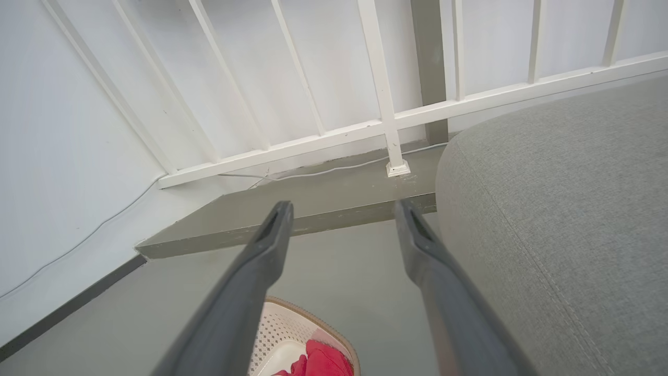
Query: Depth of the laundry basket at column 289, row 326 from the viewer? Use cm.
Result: Approx. 51.0cm.
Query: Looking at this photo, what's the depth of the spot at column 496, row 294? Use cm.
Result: Approx. 26.8cm.
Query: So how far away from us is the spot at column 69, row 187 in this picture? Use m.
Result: Approx. 0.792m.
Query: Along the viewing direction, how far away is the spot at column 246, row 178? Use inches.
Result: Approx. 43.3in.
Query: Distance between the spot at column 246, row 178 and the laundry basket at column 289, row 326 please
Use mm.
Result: Approx. 729mm.
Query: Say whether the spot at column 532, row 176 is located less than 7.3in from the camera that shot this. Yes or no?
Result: No.
